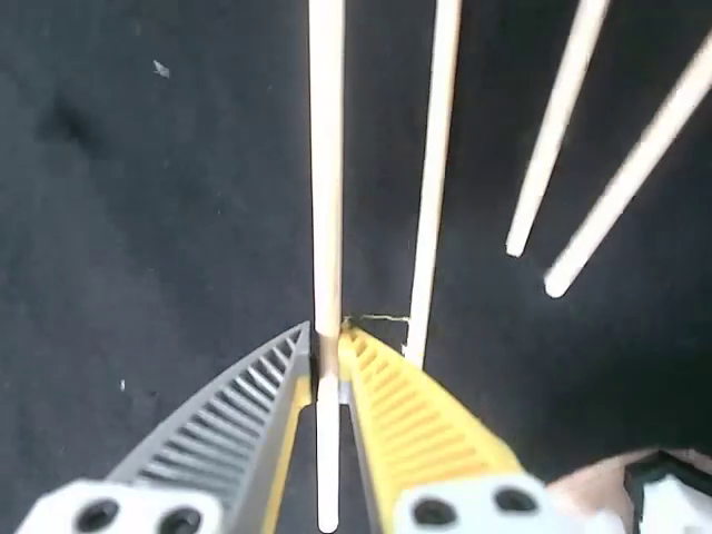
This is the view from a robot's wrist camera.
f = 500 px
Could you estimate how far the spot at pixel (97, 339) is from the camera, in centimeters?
19.3
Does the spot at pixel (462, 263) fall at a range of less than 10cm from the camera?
No.
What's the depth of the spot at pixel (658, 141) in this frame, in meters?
0.141
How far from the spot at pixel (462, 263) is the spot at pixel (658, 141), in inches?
2.5
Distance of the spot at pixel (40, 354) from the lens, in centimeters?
20.0
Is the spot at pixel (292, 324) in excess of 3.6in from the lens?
Yes.
